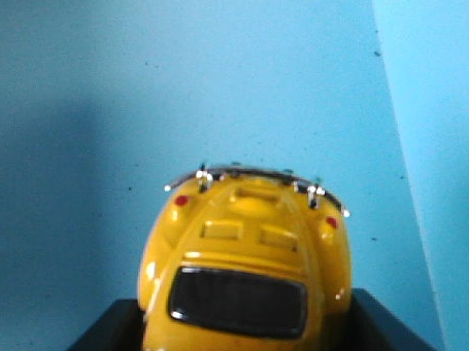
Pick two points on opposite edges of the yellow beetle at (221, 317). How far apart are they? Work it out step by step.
True span ≈ 4.1 cm
Edges: (145, 313), (342, 324)
Span in the image = sqrt((342 - 145)^2 + (324 - 313)^2) = 197 px
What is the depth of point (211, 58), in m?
0.23
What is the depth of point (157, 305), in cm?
9.4
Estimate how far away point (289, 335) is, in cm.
9.0
